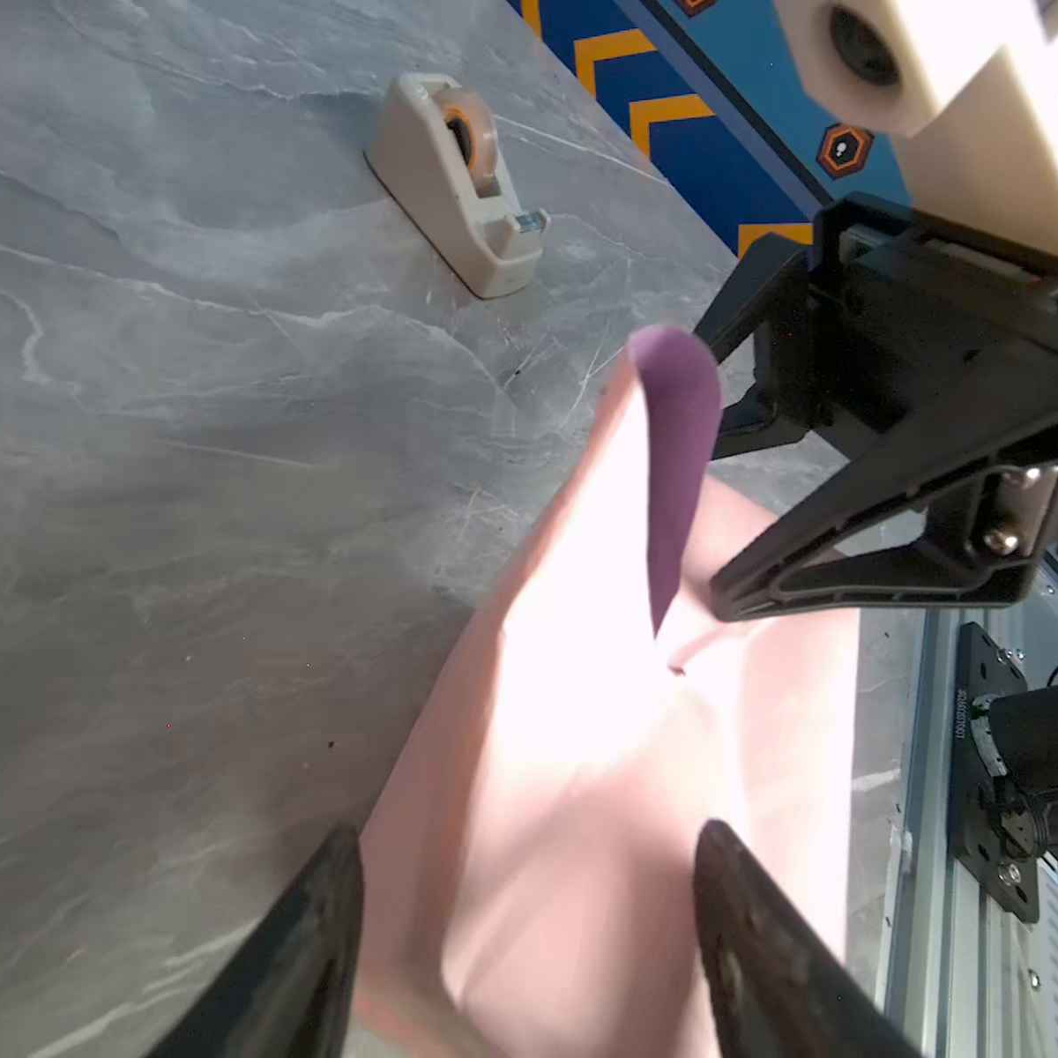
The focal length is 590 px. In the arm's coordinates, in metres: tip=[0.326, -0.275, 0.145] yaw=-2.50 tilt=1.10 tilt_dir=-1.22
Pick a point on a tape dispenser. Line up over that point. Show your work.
Tape dispenser: pixel (458, 182)
Spot straight below the gripper: (326, 894)
Error right in the picture ≈ 0.007 m
Error up in the picture ≈ 0.320 m
Picture right, in the arm's axes = (cos(yaw), sin(yaw)) = (cos(-2.50), sin(-2.50)) = (-0.801, -0.598)
Picture up, in the arm's axes = (-sin(yaw), cos(yaw)) = (0.598, -0.801)
Move = error right * picture right + error up * picture up = 0.007 * (-0.801, -0.598) + 0.320 * (0.598, -0.801) = (0.186, -0.261) m
Goal = tip + move = (0.326, -0.275) + (0.186, -0.261) = (0.512, -0.536) m
Length of the move = sqrt(0.186^2 + (-0.261)^2) = 0.320 m
Already lined up (within 0.02 m)? 0.320 >= 0.02, so no
